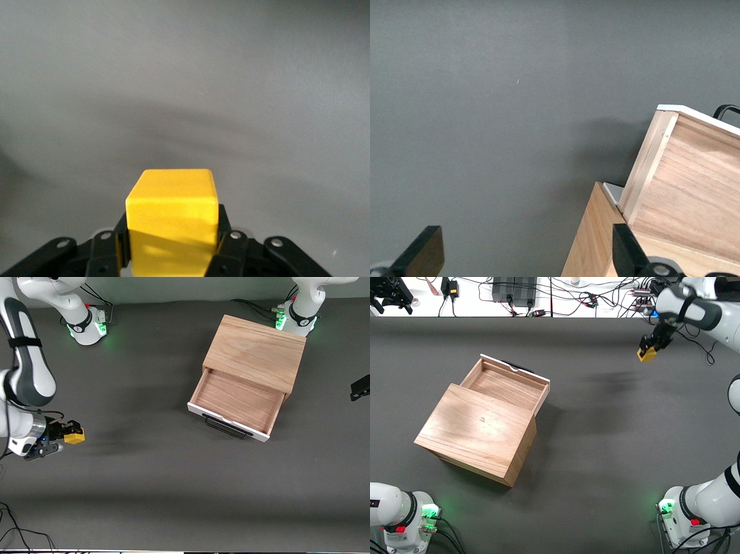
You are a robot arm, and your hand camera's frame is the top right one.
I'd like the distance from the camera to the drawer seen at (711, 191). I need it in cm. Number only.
49

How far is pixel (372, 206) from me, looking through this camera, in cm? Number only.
60

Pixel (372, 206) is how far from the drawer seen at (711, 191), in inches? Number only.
26

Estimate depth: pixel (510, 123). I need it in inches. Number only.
23

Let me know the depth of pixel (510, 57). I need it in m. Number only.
0.55

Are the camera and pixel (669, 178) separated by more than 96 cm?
nope

